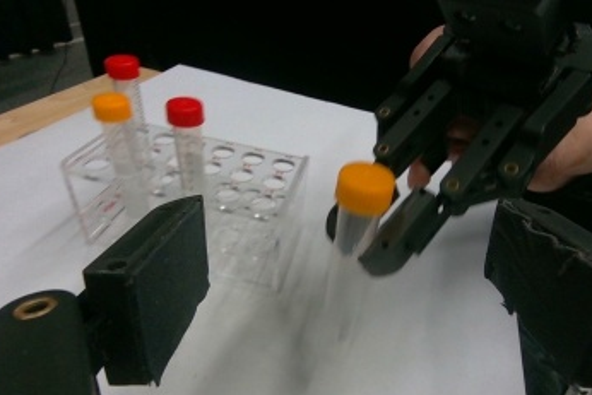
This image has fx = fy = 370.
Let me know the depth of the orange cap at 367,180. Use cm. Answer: Roughly 13.2 centimeters
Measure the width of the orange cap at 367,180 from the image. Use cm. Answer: Roughly 2.1 centimeters
